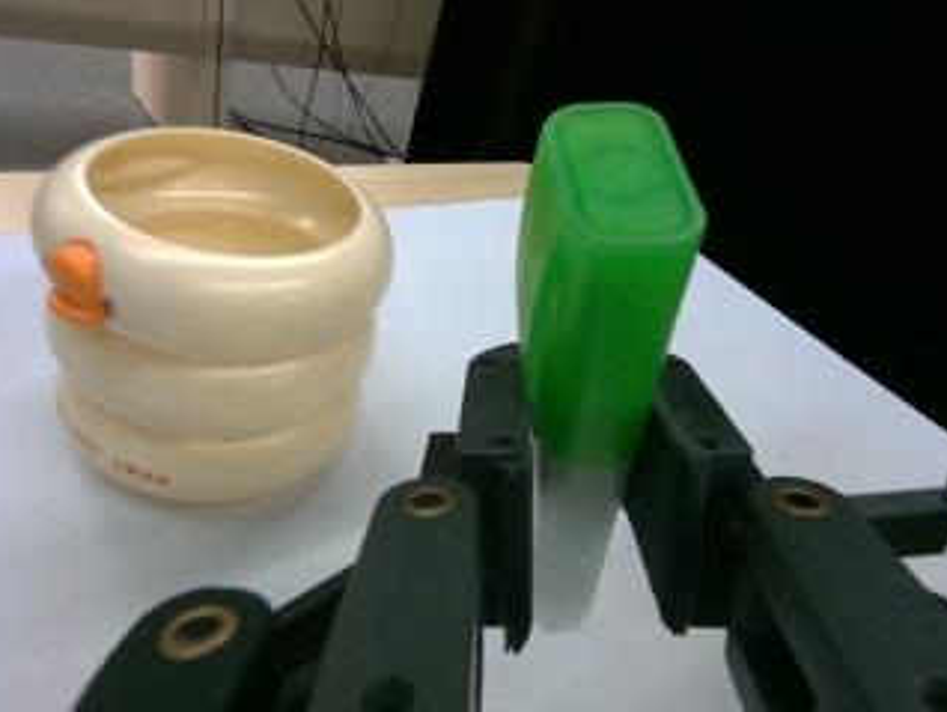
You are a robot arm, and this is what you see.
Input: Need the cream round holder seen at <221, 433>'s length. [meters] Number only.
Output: 0.129
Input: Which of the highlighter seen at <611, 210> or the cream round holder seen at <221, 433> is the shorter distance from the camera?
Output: highlighter
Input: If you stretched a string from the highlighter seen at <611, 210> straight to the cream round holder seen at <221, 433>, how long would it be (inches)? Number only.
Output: 6.8
